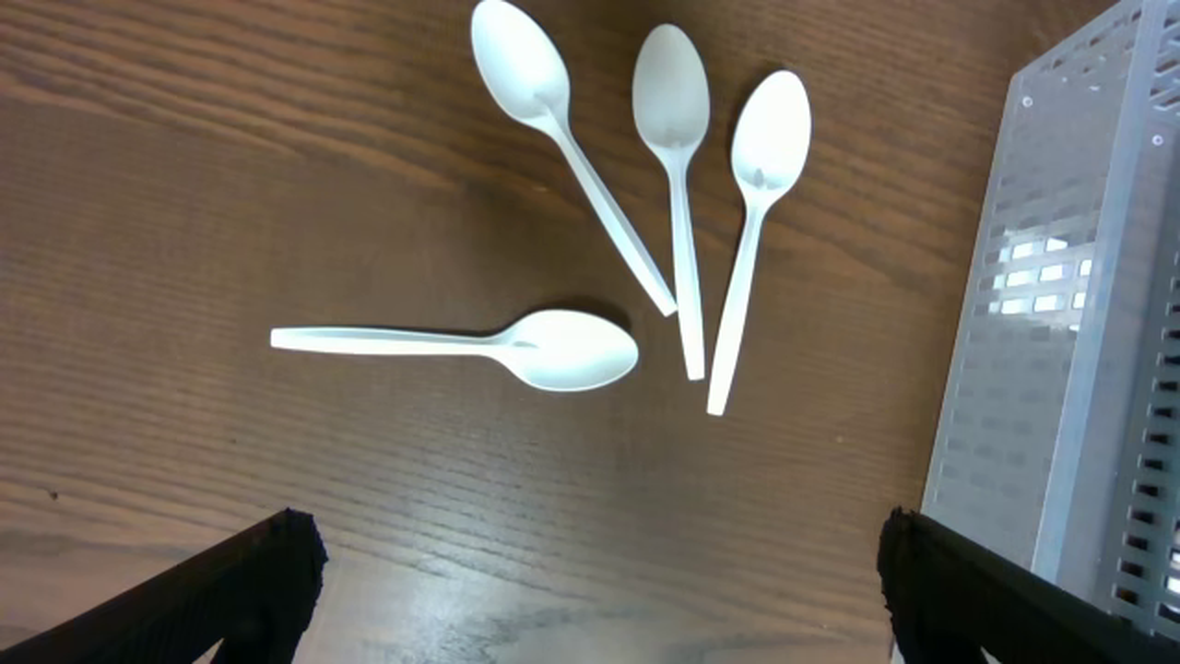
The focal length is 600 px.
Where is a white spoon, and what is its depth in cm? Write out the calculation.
Position in the image: (566, 351)
Opposite edges: (310, 350), (637, 350)
Size in pixels = 637 - 310 = 327 px
True size ~ 15.2 cm
Distance from the camera = focal length * true size / size in pixels = 600 * 15.2 / 327 = 27.9 cm
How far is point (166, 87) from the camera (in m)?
0.273
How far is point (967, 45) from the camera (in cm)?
31.4
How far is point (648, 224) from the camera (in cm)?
29.5
